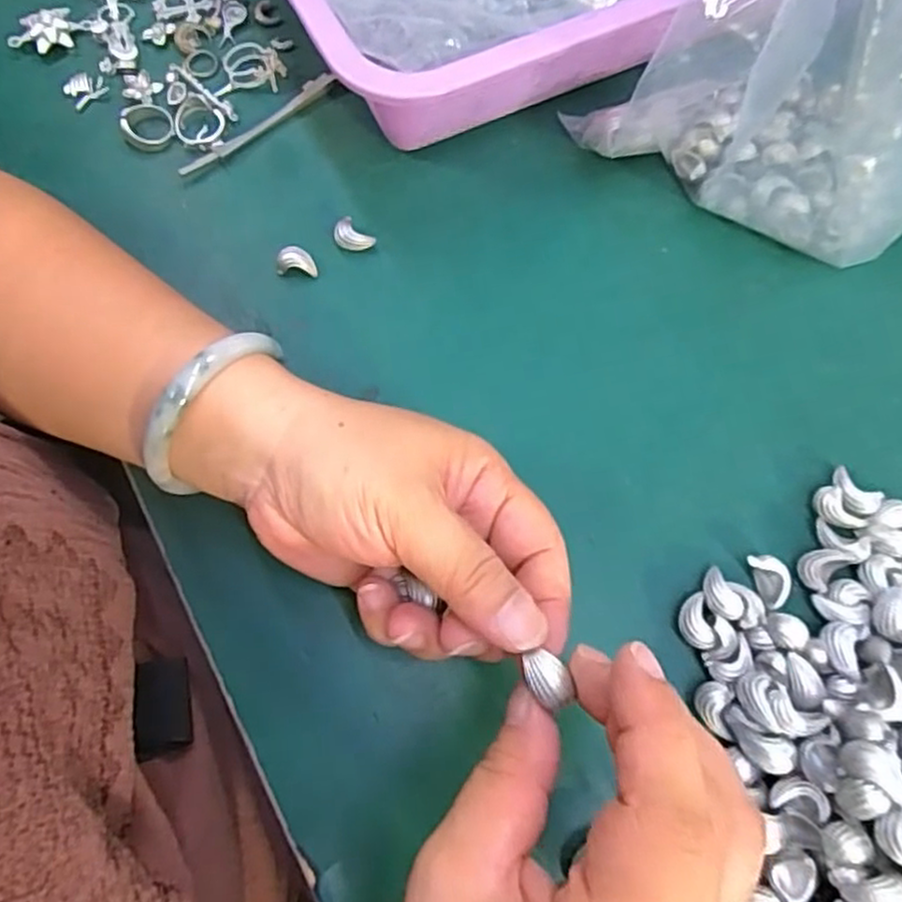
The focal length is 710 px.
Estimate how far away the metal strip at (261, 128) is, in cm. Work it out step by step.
Endpoints: (181, 178), (335, 77)
Actual size ≈ 9.6 cm
Size in pixels = √((335 - 181)² + (178 - 77)²) = 184 px
Distance from the camera = focal length · actual size / size in pixels = 710 · 9.6 / 184 = 37.0 cm
